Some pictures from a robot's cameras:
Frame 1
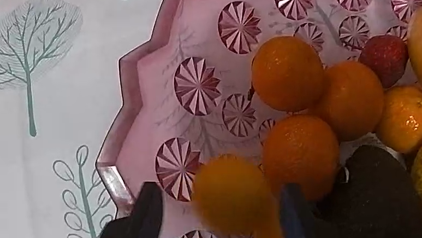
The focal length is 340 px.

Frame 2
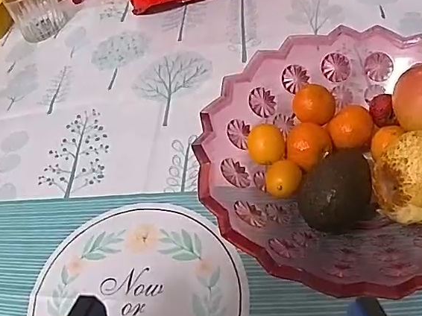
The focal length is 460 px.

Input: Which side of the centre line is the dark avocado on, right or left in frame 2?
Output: right
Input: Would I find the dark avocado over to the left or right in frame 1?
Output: right
